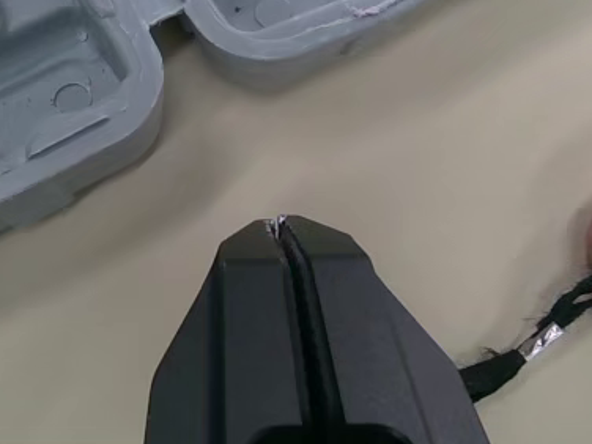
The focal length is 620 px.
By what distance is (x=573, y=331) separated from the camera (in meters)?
0.123

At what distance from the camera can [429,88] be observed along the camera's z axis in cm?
13.5

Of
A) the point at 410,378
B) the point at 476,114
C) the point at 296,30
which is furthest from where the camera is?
the point at 476,114

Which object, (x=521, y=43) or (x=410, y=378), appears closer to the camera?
(x=410, y=378)

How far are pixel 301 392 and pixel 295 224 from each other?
0.034 metres

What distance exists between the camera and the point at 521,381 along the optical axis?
0.120m

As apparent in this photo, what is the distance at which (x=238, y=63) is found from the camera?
0.381ft

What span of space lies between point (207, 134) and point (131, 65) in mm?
23

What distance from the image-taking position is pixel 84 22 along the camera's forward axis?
122mm

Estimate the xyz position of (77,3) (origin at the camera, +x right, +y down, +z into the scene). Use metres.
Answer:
(-0.044, -0.044, 0.119)

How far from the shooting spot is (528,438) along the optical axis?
11.8cm

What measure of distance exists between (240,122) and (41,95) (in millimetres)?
41

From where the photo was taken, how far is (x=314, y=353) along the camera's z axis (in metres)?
0.067

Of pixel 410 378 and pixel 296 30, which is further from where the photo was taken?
pixel 296 30

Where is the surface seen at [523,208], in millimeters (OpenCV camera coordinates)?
(44, -3, 129)

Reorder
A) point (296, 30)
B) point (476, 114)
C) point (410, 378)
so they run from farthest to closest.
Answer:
point (476, 114), point (296, 30), point (410, 378)

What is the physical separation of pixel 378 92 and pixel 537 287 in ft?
0.162

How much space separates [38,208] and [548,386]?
0.099m

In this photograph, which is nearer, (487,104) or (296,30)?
(296,30)

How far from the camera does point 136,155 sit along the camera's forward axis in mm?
116

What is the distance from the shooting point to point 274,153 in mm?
127

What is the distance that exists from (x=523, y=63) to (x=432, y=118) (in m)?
0.025

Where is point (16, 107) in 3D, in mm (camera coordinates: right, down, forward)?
(-57, -23, 119)
